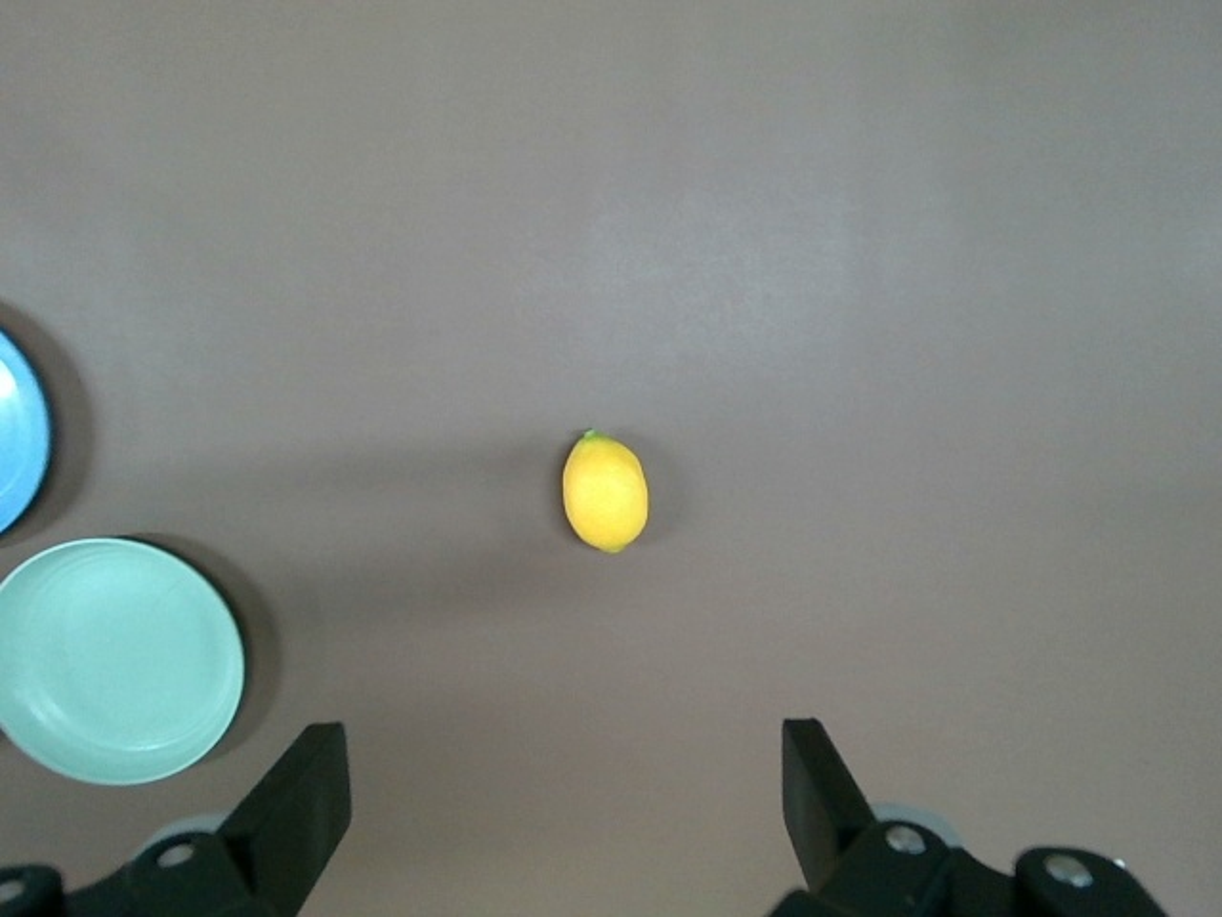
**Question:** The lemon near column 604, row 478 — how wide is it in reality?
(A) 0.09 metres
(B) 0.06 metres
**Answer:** (B) 0.06 metres

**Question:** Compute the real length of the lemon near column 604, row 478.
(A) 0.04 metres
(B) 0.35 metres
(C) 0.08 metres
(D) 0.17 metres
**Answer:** (C) 0.08 metres

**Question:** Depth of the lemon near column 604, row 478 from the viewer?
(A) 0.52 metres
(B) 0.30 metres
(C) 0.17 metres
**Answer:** (A) 0.52 metres

